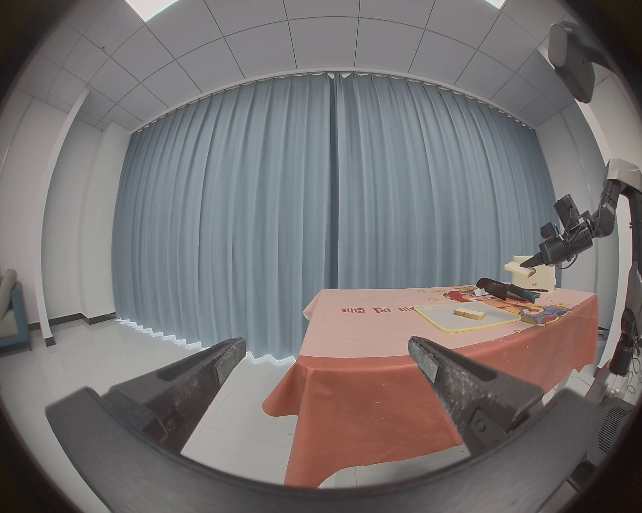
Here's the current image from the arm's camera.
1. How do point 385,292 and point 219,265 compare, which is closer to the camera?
point 385,292
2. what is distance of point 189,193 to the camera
4.5 ft
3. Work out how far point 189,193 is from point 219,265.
2.6 ft
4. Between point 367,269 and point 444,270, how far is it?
2.2 ft
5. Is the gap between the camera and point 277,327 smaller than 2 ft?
no
